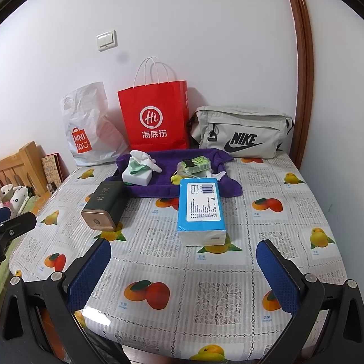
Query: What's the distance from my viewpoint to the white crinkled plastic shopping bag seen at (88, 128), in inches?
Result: 21.0
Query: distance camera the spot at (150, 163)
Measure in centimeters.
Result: 51.4
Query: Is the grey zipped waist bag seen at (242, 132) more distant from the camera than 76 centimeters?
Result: No
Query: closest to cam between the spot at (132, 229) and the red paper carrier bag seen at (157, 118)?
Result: spot at (132, 229)
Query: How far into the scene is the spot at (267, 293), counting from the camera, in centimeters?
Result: 22.7
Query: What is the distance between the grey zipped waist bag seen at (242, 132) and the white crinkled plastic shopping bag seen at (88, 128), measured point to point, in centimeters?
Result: 54.0
